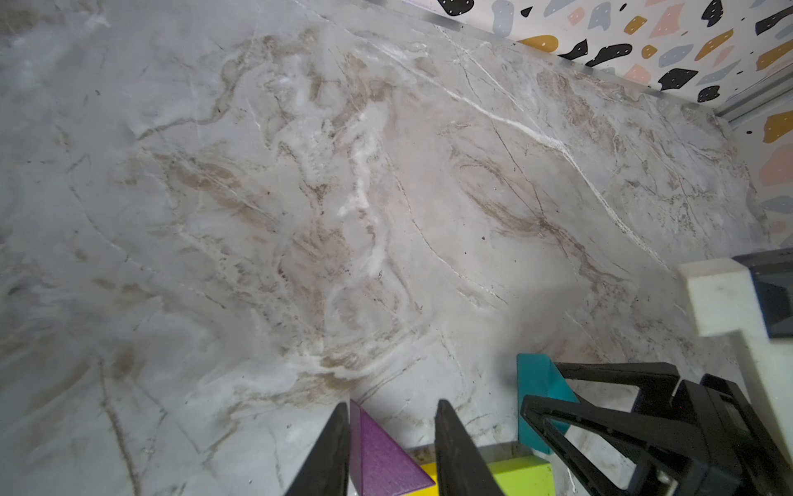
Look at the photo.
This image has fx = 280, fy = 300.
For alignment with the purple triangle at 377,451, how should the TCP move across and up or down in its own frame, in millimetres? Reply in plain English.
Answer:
Go 8 mm left and 59 mm down.
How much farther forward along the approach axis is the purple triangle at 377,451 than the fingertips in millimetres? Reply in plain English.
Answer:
About 23 mm along the axis.
